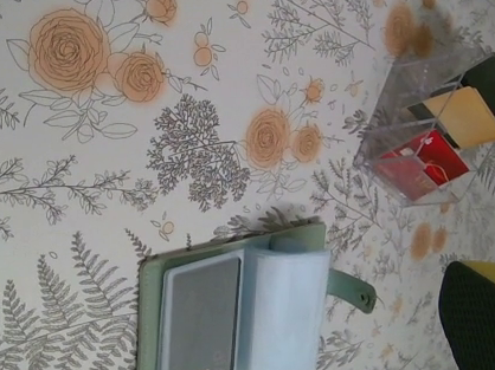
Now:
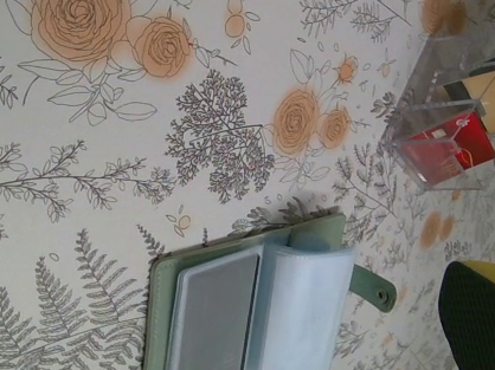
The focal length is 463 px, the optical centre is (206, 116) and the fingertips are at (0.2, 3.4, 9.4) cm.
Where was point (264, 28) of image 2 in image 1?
[230, 58]
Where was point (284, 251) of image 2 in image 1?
[263, 253]
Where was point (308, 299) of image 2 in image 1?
[288, 298]
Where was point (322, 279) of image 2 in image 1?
[300, 280]
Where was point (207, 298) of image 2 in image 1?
[192, 297]
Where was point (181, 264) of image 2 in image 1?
[167, 264]
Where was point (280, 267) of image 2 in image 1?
[260, 269]
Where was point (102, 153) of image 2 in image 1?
[91, 166]
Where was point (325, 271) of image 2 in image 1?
[302, 272]
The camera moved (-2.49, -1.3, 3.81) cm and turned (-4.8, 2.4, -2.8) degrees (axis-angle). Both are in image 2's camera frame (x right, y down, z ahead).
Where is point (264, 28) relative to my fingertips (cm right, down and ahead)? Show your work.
Same point in image 1: (230, 58)
Lens distortion: small
Without the rotation = (230, 58) rotated by (4.8, -2.4, 2.8) degrees = (215, 19)
Shift in x = 215 - 264 = -49 px
Pixels from centre = 215 - 206 = 9 px
Depth = (focal length * move right - pixels from centre * move ahead) / shift = (463 * (-2.49) - 9 * 3.81) / (-49) = (-1152.87 - 34.29) / (-49) = -1187.16 / (-49) = 24.2 cm
Right of the camera = (x - centre x) * depth / focal length = (264 - 206) * 24.2 / 463 = 3.0 cm
Down from the camera = (y - centre y) * depth / focal length = (28 - 116) * 24.2 / 463 = -4.6 cm
From the fingertips = (right, down, depth) - fingertips = (3.0, -4.6, 24.2) - (0.2, 3.4, 9.4) = (2.8, -8.0, 14.8) cm
Would closing now pinch that exact spot? no
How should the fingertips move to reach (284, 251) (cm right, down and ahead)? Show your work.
Same point in image 1: (263, 253)
Lens distortion: small
Without the rotation = (263, 253) rotated by (4.8, -2.4, 2.8) degrees = (237, 213)
Shift in x = 237 - 284 = -47 px
Pixels from centre = 237 - 206 = 31 px
Depth = (focal length * move right - pixels from centre * move ahead) / shift = (463 * (-2.49) - 31 * 3.81) / (-47) = (-1152.87 - 118.11) / (-47) = -1270.98 / (-47) = 27.0 cm
Right of the camera = (x - centre x) * depth / focal length = (284 - 206) * 27.0 / 463 = 4.5 cm
Down from the camera = (y - centre y) * depth / focal length = (251 - 116) * 27.0 / 463 = 7.9 cm
From the fingertips = (right, down, depth) - fingertips = (4.5, 7.9, 27.0) - (0.2, 3.4, 9.4) = (4.3, 4.5, 17.6) cm
Would closing now pinch that exact spot? no
